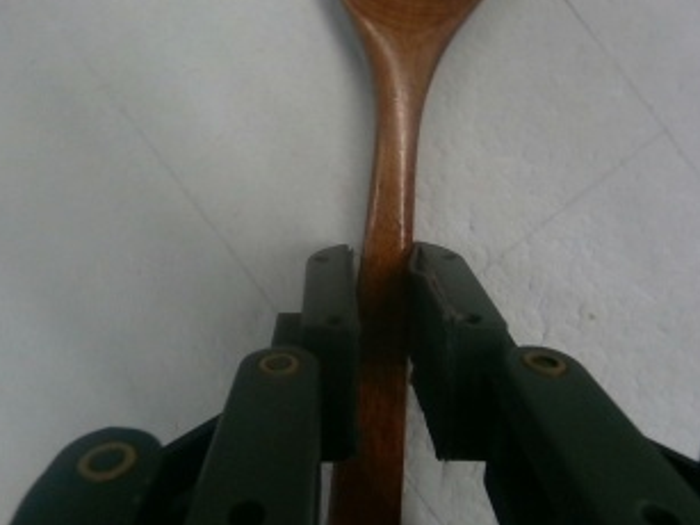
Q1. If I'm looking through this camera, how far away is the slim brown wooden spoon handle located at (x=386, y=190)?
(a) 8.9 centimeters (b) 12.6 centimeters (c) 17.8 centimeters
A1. a

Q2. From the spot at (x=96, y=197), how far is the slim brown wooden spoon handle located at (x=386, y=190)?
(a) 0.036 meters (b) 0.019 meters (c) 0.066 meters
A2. c

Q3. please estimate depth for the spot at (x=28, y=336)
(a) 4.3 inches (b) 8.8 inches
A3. a

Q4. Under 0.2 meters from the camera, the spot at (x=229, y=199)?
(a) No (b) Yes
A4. b

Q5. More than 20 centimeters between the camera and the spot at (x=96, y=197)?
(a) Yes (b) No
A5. b

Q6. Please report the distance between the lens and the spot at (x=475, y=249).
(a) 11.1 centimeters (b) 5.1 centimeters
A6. a

